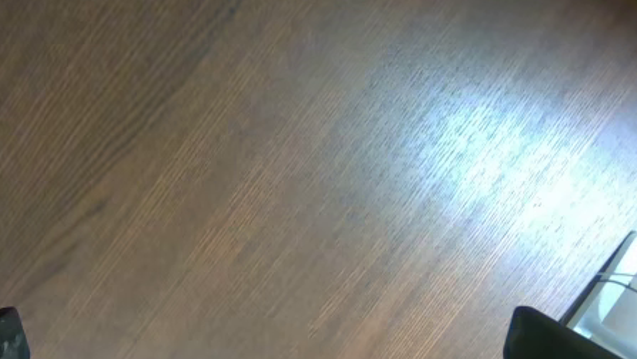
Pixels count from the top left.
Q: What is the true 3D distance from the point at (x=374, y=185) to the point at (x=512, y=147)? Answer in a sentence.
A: The segment joining the point at (x=374, y=185) and the point at (x=512, y=147) has a length of 116 mm.
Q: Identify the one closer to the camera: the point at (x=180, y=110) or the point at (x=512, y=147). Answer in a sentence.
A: The nearer to the camera, of the point at (x=180, y=110) and the point at (x=512, y=147), is the point at (x=180, y=110).
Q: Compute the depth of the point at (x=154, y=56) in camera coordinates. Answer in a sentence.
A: As far as I can tell, the point at (x=154, y=56) is 285 mm from the camera.
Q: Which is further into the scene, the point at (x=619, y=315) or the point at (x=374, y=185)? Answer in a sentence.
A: As for the point at (x=619, y=315) and the point at (x=374, y=185), the farther away is the point at (x=619, y=315).
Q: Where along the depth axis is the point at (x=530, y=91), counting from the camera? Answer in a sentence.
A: In this image, the depth of the point at (x=530, y=91) is roughly 368 mm.
